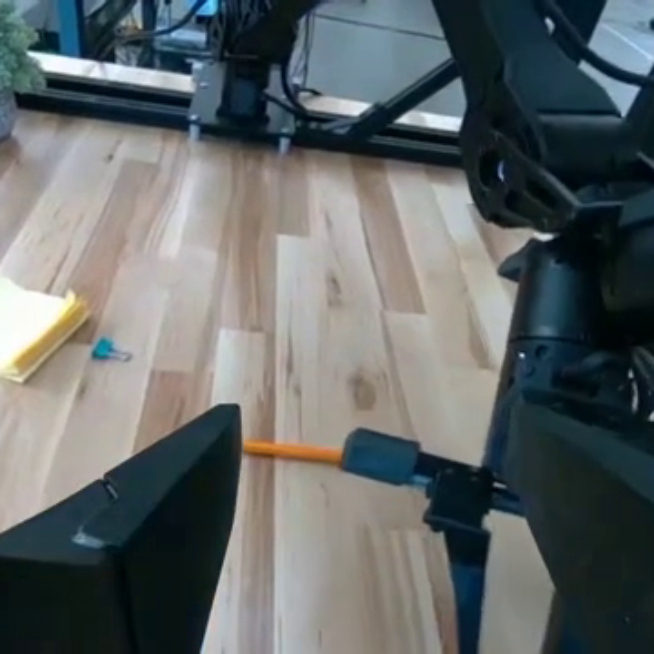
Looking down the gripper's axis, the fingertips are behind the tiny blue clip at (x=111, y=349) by 12 inches.
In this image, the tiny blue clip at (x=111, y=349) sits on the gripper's left.
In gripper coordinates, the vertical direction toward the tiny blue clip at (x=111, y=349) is down.
